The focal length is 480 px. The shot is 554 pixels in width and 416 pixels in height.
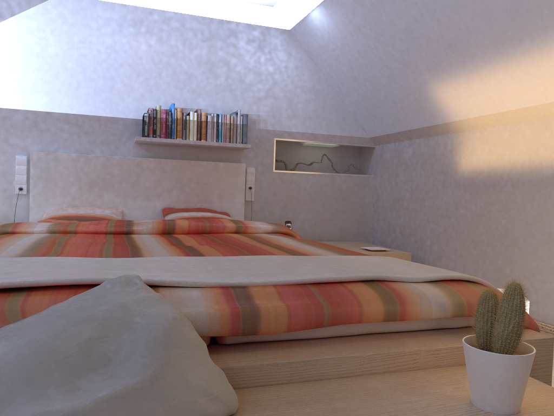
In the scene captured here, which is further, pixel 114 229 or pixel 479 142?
pixel 479 142

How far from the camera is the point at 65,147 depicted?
12.2ft

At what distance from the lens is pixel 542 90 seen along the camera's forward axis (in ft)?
8.80

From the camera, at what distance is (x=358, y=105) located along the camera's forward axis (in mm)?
4308

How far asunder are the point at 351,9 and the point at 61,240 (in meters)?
2.50

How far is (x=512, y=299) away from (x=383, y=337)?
42cm

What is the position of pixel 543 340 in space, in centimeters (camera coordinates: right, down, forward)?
(76, 38, 137)

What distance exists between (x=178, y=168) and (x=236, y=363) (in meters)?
2.97

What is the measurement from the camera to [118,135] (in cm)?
383

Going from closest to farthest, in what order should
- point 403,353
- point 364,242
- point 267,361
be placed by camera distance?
1. point 267,361
2. point 403,353
3. point 364,242

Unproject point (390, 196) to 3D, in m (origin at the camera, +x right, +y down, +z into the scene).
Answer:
(1.03, -0.10, 4.34)

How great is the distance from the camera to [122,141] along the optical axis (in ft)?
12.6

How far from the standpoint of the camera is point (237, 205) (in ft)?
13.4

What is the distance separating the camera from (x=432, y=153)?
3.79 meters

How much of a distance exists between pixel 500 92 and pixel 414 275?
76.0 inches

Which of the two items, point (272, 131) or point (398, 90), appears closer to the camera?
point (398, 90)

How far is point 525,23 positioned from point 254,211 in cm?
250

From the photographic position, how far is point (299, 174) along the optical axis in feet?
14.3

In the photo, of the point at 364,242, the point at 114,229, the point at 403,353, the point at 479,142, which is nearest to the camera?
the point at 403,353

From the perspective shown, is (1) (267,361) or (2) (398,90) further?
(2) (398,90)

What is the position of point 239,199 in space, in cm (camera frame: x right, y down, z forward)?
(-32, -7, 408)

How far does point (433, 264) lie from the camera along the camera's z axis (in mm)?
3746
